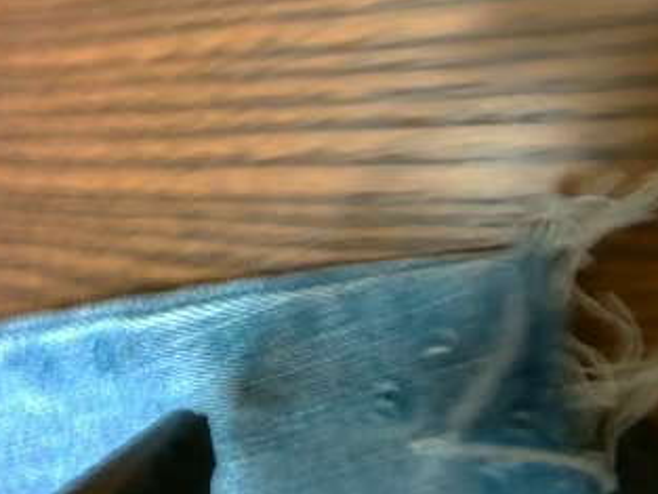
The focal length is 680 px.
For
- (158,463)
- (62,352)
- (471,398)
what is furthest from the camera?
(62,352)

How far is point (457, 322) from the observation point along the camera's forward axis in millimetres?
101

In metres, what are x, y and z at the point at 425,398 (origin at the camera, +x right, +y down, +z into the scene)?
(0.015, 0.023, 0.105)

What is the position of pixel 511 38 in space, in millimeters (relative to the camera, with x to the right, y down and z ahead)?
(25, -29, 91)

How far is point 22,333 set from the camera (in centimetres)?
13.5

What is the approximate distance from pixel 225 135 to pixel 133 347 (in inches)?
1.65

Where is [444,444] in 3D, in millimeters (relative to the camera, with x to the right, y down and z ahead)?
(18, 30, 106)

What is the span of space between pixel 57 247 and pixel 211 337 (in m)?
0.034

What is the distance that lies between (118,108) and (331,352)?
54mm

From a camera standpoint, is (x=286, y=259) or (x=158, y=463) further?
(x=286, y=259)

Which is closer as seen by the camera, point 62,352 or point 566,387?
point 566,387

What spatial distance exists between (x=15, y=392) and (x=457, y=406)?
8.6 cm

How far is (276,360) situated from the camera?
0.376ft

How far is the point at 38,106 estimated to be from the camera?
124mm

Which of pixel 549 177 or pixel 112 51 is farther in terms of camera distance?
pixel 112 51

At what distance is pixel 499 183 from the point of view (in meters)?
0.096

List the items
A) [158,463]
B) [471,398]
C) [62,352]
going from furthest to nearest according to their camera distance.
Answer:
[62,352]
[471,398]
[158,463]

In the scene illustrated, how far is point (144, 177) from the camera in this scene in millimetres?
119

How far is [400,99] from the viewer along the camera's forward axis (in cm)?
9.9

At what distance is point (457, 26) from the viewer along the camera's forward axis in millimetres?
93

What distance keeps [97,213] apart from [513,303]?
7.3cm

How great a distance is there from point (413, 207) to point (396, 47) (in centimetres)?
2.4

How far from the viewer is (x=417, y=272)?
0.334 ft
